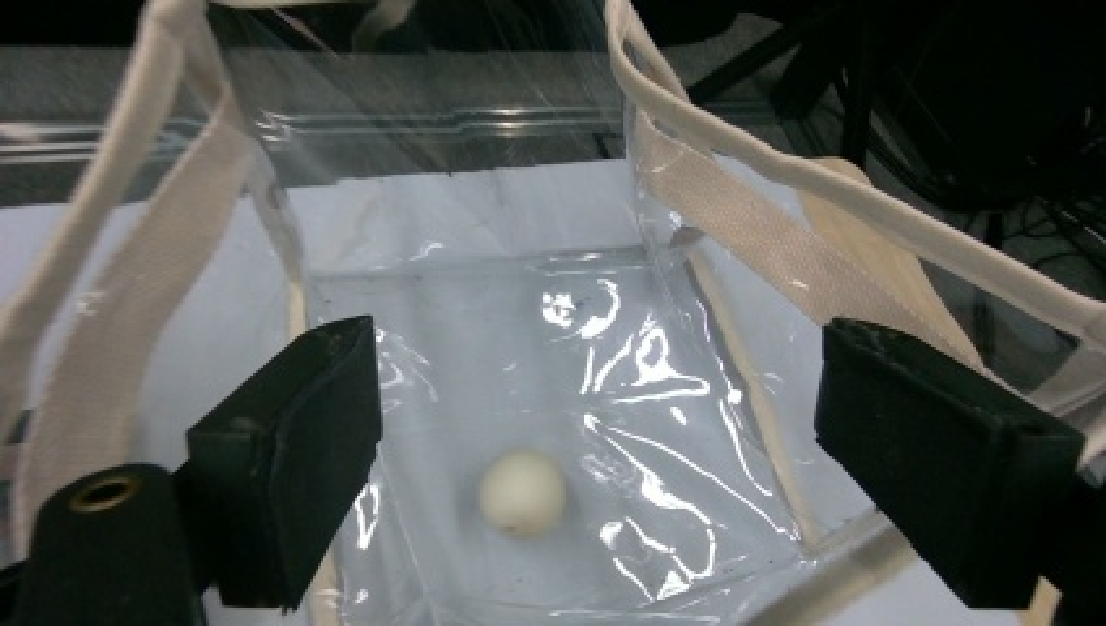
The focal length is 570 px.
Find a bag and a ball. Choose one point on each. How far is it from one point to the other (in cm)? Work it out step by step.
Bag: at (523, 324), depth: about 32.9 cm
Ball: at (523, 494), depth: about 28.1 cm
Gap in the image plane: about 8.3 cm
Depth gap = 32.9 - 28.1 = 4.8 cm
Total distance = sqrt(gap in the image plane^2 + depth gap^2) = sqrt(8.3^2 + 4.8^2) = 9.6 cm
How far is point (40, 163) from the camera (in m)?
1.124
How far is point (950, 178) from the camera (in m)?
1.300
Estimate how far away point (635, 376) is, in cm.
32.5
